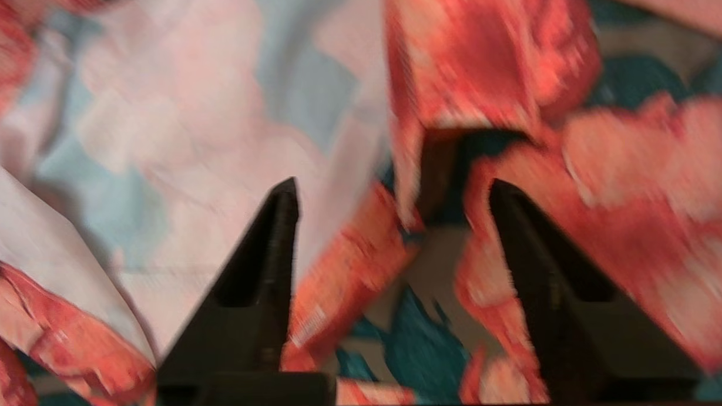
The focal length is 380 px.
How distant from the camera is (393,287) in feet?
0.47

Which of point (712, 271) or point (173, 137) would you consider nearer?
point (712, 271)

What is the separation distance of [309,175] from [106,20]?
0.395 ft

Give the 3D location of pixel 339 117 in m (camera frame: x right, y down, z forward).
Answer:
(-0.008, -0.033, 0.148)

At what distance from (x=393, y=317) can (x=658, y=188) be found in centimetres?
9.8

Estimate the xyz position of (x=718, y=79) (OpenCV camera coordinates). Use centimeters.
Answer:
(10.9, -3.8, 11.3)

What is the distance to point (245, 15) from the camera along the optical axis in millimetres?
156

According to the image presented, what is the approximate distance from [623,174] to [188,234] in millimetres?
169

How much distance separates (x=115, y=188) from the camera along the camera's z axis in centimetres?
17.6

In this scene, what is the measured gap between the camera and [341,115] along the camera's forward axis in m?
0.15

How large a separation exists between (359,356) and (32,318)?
15.0 centimetres

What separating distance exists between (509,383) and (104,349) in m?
0.17

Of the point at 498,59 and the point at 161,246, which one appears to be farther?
the point at 161,246

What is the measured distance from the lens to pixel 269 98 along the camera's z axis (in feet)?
0.51

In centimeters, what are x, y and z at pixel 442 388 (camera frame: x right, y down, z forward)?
(3.2, 7.1, 14.4)

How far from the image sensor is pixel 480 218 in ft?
0.44

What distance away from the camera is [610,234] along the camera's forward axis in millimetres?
121

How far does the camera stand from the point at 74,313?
0.567ft

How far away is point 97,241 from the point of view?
17.9 cm

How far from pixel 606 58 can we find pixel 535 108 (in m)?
0.03
